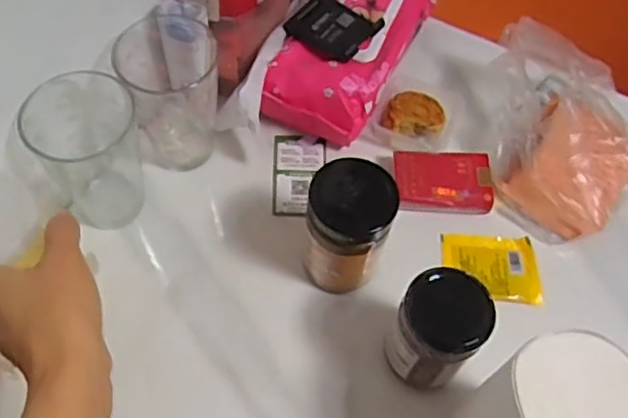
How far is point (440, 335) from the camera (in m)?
0.426
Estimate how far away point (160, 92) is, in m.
0.522
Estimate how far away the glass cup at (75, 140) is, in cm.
52.7
